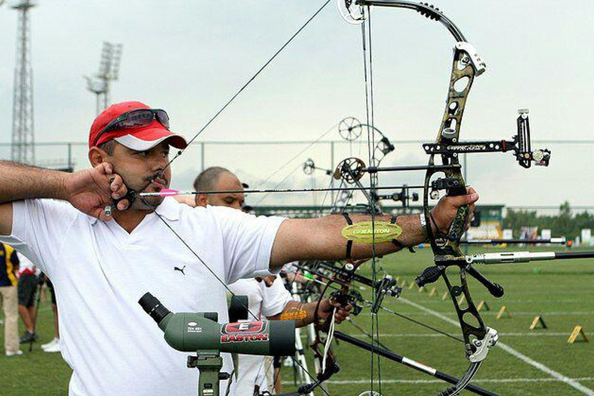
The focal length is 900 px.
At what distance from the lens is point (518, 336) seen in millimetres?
13028

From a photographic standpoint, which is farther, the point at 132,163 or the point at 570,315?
the point at 570,315

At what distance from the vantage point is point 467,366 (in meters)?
10.3

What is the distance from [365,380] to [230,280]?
6.77 metres

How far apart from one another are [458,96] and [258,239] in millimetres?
802

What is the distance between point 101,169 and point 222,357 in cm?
68

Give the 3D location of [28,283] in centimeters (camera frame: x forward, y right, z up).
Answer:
(1226, -368, -117)

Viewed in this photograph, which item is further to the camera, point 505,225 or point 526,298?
point 505,225

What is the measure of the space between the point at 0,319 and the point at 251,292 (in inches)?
541

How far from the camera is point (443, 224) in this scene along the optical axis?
2.59 meters

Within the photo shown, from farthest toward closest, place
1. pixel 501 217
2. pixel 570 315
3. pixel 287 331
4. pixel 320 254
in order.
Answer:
pixel 501 217, pixel 570 315, pixel 320 254, pixel 287 331

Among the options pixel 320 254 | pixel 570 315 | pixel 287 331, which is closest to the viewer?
pixel 287 331

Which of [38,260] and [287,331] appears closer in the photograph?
[287,331]

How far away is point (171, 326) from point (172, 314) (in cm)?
6

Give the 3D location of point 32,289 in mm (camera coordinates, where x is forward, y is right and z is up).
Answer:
(12341, -3652, -1262)

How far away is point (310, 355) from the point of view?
431 inches

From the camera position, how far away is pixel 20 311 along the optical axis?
40.7 feet

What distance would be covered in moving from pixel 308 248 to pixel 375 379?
6887 mm

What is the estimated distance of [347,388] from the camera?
888 centimetres

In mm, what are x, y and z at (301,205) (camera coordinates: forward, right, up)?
(13930, 67, -115)

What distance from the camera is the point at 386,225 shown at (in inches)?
102

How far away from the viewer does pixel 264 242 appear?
2743 millimetres

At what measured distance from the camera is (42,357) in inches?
453
